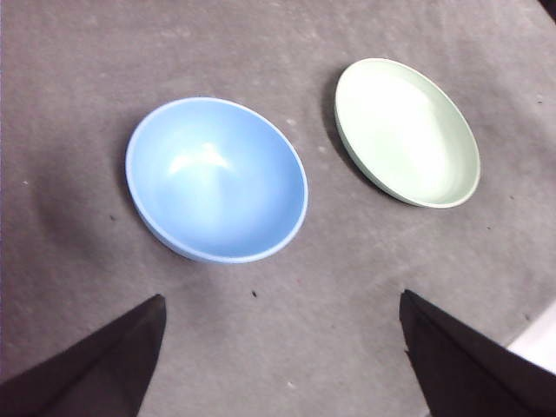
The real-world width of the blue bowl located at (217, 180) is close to 13.7cm.
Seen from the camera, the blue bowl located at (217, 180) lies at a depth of 34.3cm.
